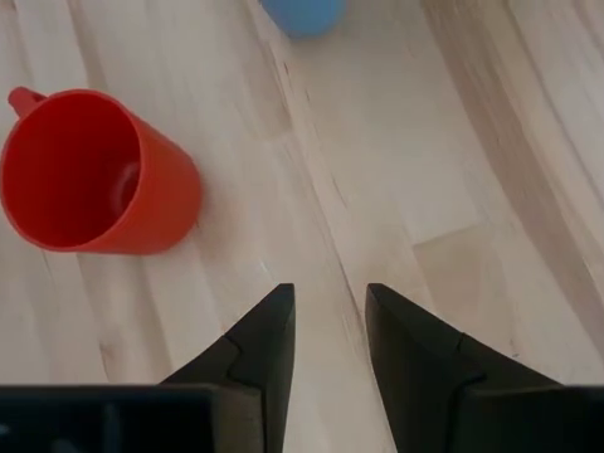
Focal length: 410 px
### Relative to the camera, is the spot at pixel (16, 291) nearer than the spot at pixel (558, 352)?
nope

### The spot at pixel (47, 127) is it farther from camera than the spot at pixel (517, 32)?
nope

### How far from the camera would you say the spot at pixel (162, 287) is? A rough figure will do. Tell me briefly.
11 inches from the camera.

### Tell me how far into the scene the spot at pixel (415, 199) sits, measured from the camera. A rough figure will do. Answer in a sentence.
I'd estimate 11 inches.

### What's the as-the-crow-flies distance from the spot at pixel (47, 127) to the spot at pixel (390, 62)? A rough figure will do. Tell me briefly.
Just about 9 inches.

